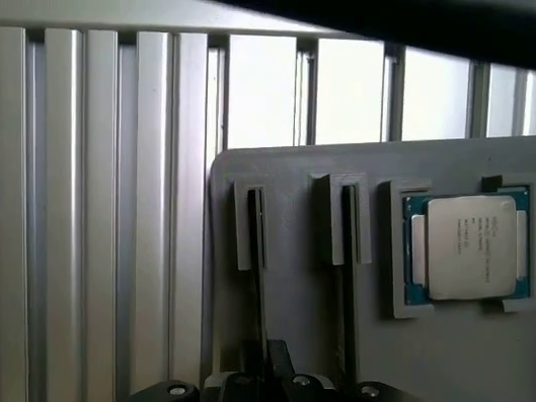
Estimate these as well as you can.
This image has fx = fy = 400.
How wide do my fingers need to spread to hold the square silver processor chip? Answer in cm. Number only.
3.7

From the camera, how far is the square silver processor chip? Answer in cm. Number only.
16.0

